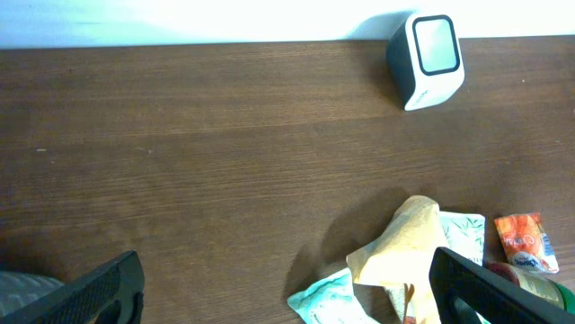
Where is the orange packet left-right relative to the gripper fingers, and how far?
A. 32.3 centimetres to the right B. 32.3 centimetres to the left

A

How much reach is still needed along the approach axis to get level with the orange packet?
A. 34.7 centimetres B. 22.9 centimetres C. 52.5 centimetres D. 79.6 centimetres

B

